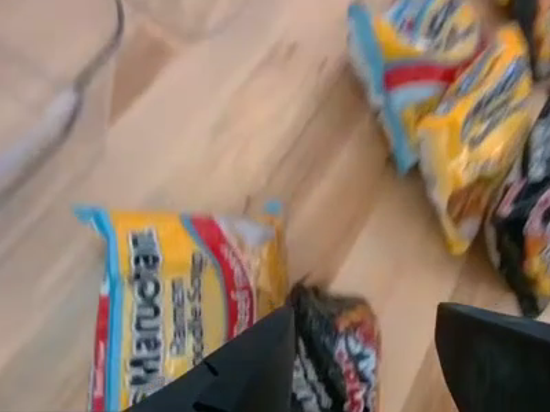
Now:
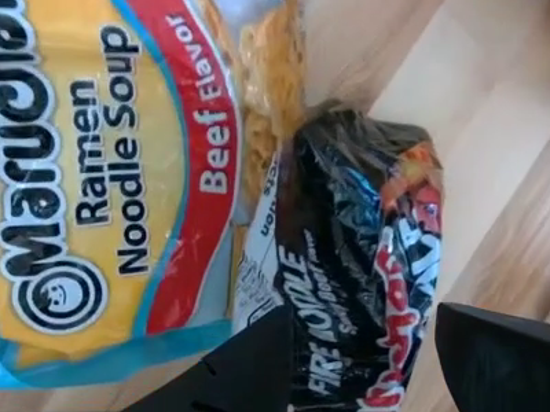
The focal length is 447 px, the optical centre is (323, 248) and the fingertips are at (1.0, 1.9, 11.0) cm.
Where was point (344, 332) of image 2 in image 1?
[324, 405]
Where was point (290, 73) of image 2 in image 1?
[280, 269]
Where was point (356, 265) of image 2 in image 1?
[329, 362]
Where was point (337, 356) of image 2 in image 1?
out of view
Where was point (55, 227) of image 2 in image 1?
[158, 357]
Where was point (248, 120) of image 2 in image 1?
[259, 294]
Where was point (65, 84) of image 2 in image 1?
[169, 281]
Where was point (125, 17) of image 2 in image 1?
[203, 248]
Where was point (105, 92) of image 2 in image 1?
[188, 284]
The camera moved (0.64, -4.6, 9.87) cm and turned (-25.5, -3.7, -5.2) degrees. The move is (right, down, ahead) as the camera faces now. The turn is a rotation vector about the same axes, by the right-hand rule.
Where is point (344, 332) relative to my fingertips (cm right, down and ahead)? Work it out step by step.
In image 1: (324, 405)
Lens distortion: small
Without the rotation = (324, 405) rotated by (25.5, 3.7, 5.2) degrees = (348, 201)
Parallax in y = 201 - 332 = -131 px
Pixels from centre = 201 - 248 = -47 px
Depth = (focal length · move down - pixels from centre · move ahead) / parallax = (447 · (-4.6) - (-47) · 9.87) / (-131) = (-2056.2 - (-463.89)) / (-131) = -1592.31 / (-131) = 12.2 cm
Right of the camera = (x - centre x) · depth / focal length = (344 - 323) · 12.2 / 447 = 0.6 cm
Down from the camera = (y - centre y) · depth / focal length = (332 - 248) · 12.2 / 447 = 2.3 cm
From the fingertips = (right, down, depth) - fingertips = (0.6, 2.3, 12.2) - (1.0, 1.9, 11.0) = (-0.4, 0.4, 1.2) cm
Between the fingers? maybe
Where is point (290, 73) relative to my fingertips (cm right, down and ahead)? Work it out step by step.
In image 1: (280, 269)
Lens distortion: small
Without the rotation = (280, 269) rotated by (25.5, 3.7, 5.2) degrees = (315, 57)
Parallax in x = 315 - 290 = 25 px
Pixels from centre = 315 - 323 = -8 px
Depth = (focal length · move right - pixels from centre · move ahead) / parallax = (447 · 0.64 - (-8) · 9.87) / 25 = (286.08 - (-78.96)) / 25 = 365.04 / 25 = 14.6 cm
Right of the camera = (x - centre x) · depth / focal length = (290 - 323) · 14.6 / 447 = -1.1 cm
Down from the camera = (y - centre y) · depth / focal length = (73 - 248) · 14.6 / 447 = -5.7 cm
From the fingertips = (right, down, depth) - fingertips = (-1.1, -5.7, 14.6) - (1.0, 1.9, 11.0) = (-2.1, -7.6, 3.6) cm
Between the fingers? no
